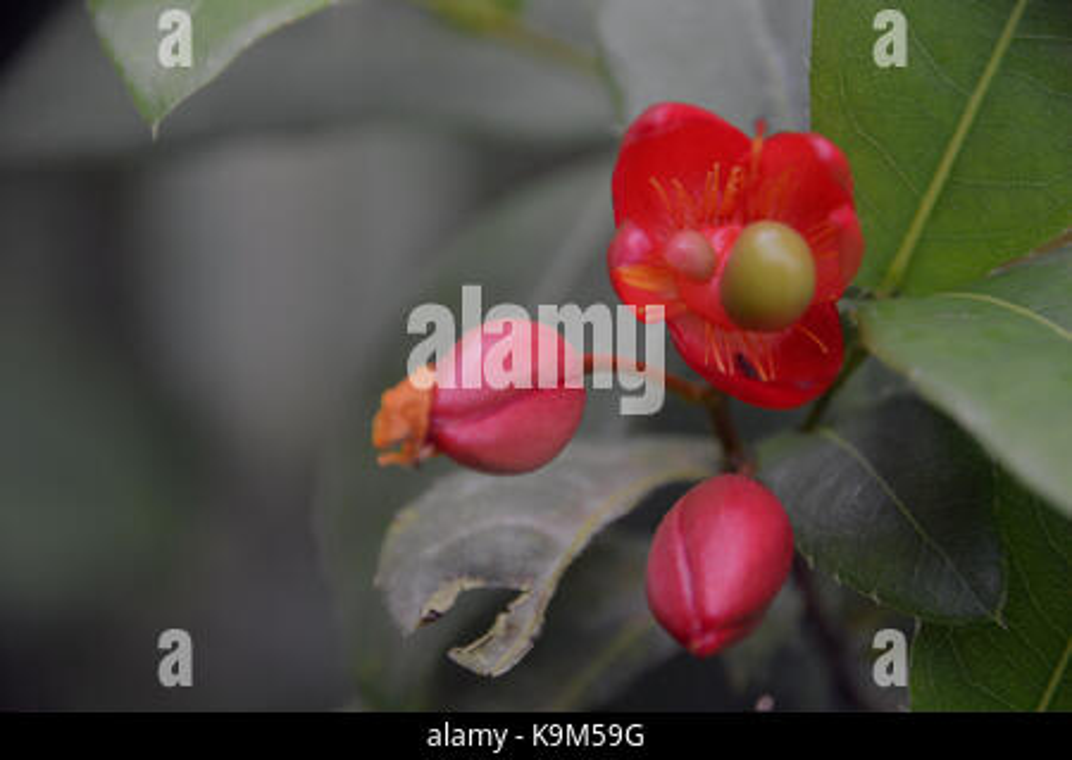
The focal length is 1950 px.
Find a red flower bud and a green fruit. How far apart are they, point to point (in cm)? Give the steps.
Red flower bud: at (487, 401), depth ≈ 14.3 cm
Green fruit: at (768, 277), depth ≈ 13.7 cm
Gap in the image plane ≈ 2.2 cm
Depth gap = 14.3 − 13.7 = 0.6 cm
Distance = √(gap in the image plane² + depth gap²) = √(2.2² + 0.6²) = 2.3 cm
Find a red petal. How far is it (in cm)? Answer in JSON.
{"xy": [765, 358], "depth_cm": 14.9}
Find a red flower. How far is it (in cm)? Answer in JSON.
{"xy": [703, 229], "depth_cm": 15.1}
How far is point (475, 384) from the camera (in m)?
0.142
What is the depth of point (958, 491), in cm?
15.0
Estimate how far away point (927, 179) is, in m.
0.156
